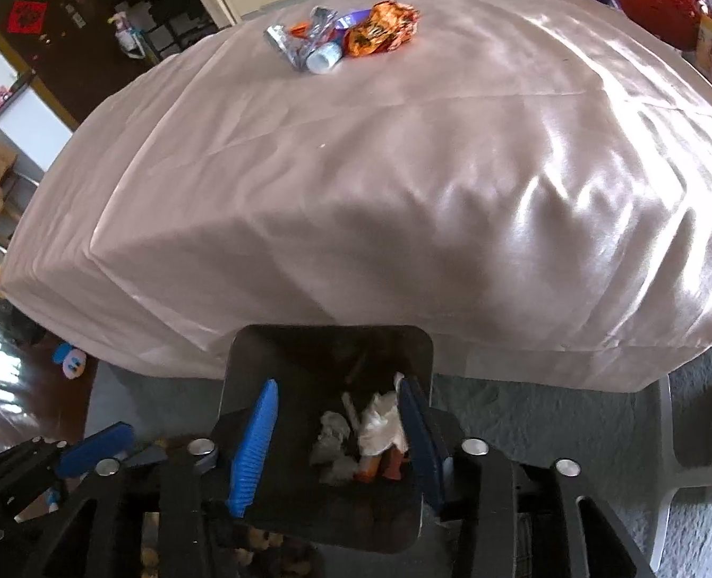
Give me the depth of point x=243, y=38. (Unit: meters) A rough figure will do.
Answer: 0.35
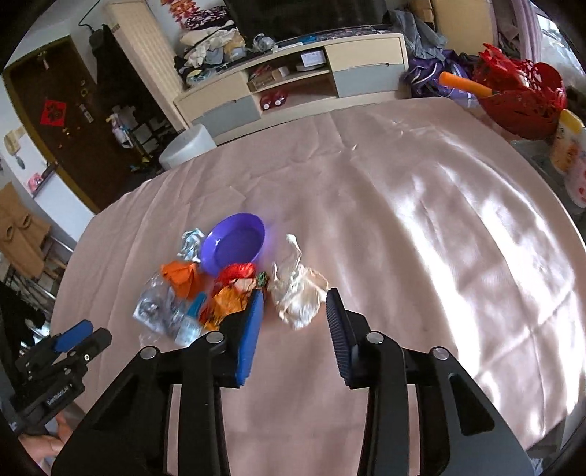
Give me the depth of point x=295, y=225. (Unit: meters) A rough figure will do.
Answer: 0.23
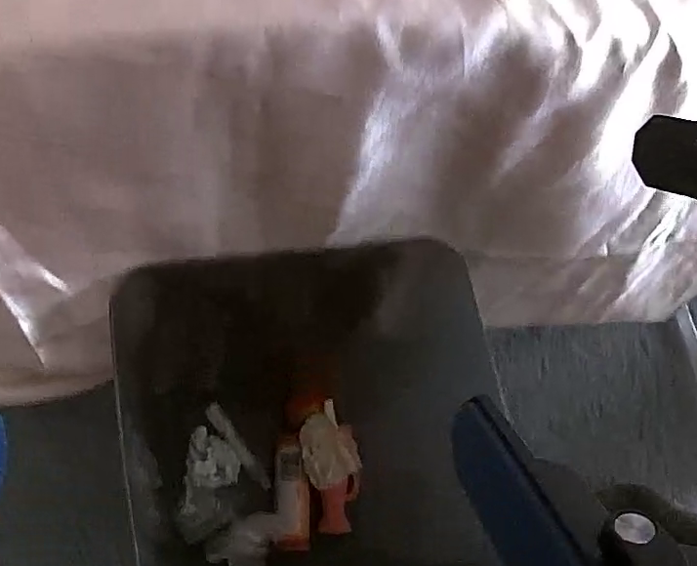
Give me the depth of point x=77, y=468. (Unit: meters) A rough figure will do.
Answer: 0.43
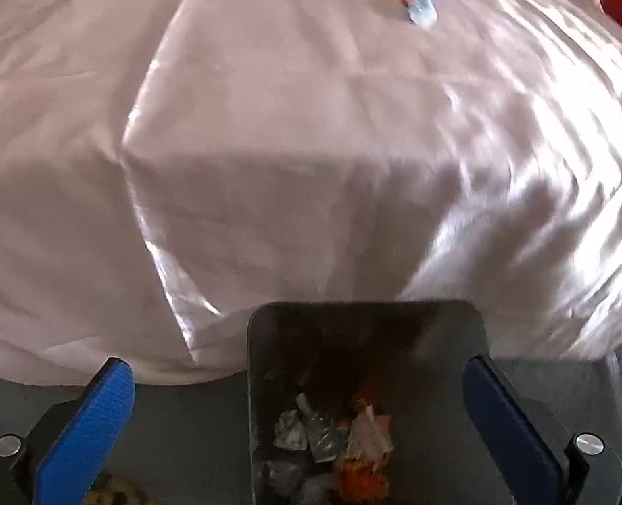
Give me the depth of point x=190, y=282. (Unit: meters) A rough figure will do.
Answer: 0.24
